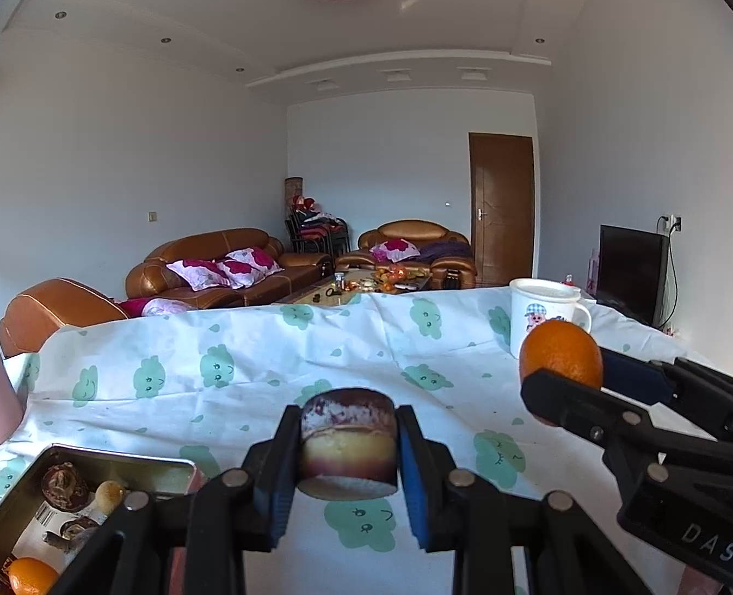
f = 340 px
Relative to the camera, the spot at pixel column 195, row 148 sits at a depth of 2.87 m.
Seen from the camera, the spot at pixel column 193, row 125 lies at a depth of 2.78 m.
Between the spot at pixel column 196, row 76 and the spot at pixel column 147, row 347, the one more in the foreground is the spot at pixel column 147, row 347.
The spot at pixel column 218, row 208 sits 3.29 m from the camera.
Seen from the camera, the spot at pixel column 204, row 352 lies at a depth of 0.37 m.
The camera sees the spot at pixel column 388, row 274 at a depth of 2.32 m.
